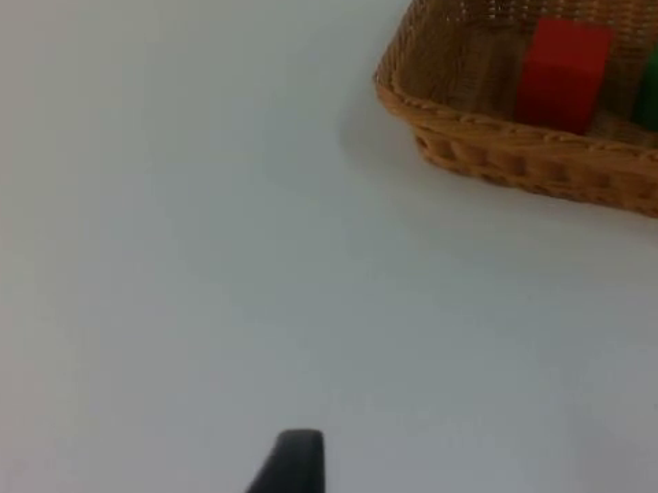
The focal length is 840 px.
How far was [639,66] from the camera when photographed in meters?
0.59

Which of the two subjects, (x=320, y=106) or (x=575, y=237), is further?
(x=320, y=106)

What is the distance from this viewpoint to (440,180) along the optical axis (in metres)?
0.54

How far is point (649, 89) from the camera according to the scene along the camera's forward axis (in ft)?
1.73

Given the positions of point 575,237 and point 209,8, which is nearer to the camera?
point 575,237

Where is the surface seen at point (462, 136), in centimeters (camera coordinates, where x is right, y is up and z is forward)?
(7.7, 6.4, 48.5)

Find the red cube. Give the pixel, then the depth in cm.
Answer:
(565,71), 51.6 cm

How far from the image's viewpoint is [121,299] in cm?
49.3

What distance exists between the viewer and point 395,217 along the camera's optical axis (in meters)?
0.53

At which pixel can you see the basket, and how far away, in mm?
[547,165], 494 mm

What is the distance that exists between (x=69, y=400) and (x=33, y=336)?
51mm

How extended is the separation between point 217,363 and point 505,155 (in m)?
0.21

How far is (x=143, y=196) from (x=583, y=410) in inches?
11.81

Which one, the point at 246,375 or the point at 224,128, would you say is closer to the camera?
the point at 246,375

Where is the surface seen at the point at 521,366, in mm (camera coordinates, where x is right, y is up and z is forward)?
(104, -65, 450)

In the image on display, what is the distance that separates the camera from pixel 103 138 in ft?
1.92

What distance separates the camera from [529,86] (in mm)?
532

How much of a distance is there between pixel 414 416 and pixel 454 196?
0.526 ft

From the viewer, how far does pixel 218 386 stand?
0.45m
